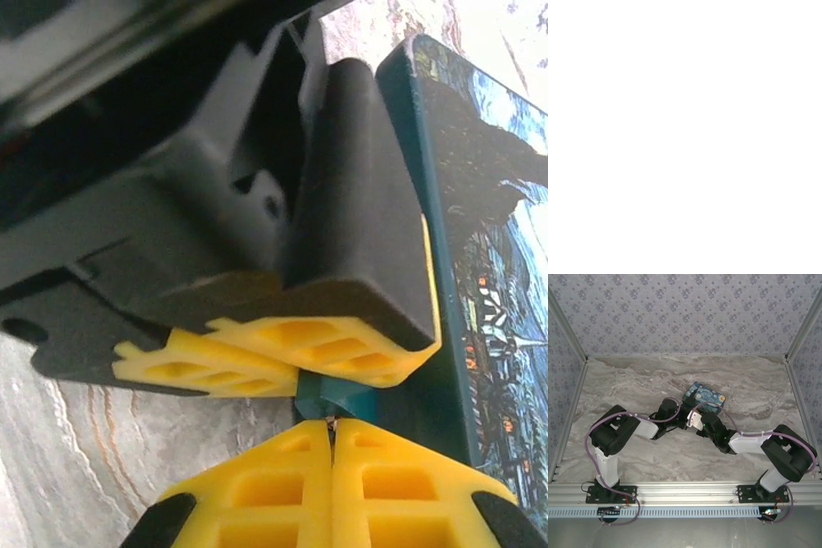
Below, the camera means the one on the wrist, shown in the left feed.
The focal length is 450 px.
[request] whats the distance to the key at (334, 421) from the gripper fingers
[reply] The distance from the fingertips to the key at (334, 421) is 7 millimetres.
